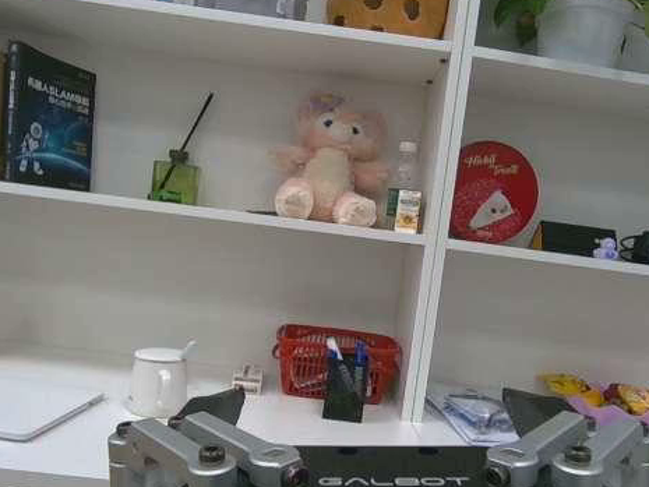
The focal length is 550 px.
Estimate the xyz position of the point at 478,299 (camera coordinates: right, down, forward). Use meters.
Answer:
(0.348, 0.127, 1.215)

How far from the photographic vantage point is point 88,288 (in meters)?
1.217

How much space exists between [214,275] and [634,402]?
915 millimetres

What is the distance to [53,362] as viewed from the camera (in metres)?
1.102

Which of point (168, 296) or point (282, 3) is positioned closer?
point (282, 3)

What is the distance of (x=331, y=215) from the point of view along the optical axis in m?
1.082

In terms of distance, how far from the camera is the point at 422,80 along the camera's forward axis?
1146 mm

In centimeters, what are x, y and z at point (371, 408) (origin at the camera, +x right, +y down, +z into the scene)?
(9.3, 32.0, 103.8)

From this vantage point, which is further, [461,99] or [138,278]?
[138,278]

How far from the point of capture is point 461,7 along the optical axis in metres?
0.963

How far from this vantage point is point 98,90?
3.947 ft

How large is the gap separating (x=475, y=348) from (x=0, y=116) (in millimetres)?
1061

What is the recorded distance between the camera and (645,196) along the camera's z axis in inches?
47.52

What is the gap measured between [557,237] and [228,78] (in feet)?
2.547

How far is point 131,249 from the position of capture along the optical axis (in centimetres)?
121.5

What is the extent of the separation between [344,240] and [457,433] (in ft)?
1.553

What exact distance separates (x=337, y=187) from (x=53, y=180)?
561 millimetres

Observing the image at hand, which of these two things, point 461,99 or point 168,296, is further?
point 168,296

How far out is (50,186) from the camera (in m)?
1.098

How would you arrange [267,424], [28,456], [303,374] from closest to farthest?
[28,456] → [267,424] → [303,374]

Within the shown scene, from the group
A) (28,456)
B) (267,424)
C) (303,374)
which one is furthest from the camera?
(303,374)

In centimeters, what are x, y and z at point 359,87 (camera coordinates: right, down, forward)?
(7.8, -33.9, 120.3)

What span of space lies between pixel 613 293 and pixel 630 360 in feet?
0.538
